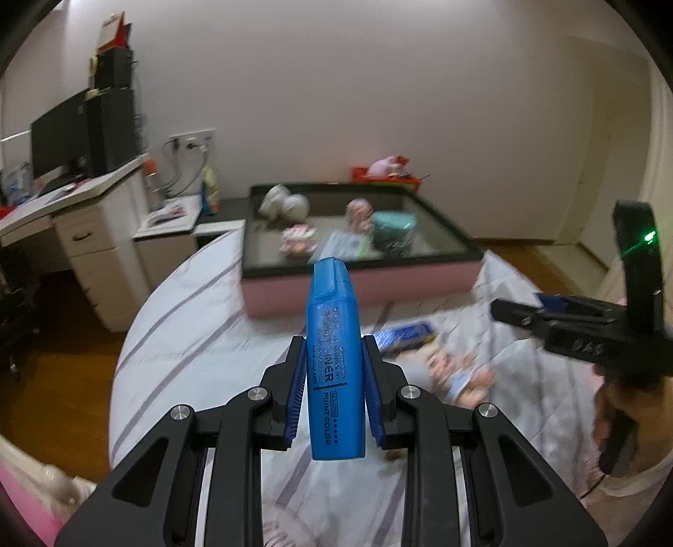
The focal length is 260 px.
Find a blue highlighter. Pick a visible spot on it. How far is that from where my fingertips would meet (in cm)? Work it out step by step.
Where the fingertips would meet: at (330, 344), depth ≈ 13.1 cm
Blue highlighter: at (335, 337), depth ≈ 10.5 cm
Forward = object depth - fingertip depth = 10.5 - 13.1 = -2.6 cm
Right of the fingertips ≈ 0.2 cm
Down from the fingertips ≈ -1.0 cm
Distance = √(forward² + right² + down²) = √((-2.6)² + 0.2² + (-1.0)²) = 2.8 cm
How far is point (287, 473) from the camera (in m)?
0.135
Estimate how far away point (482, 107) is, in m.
1.237
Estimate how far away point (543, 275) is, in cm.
175.3
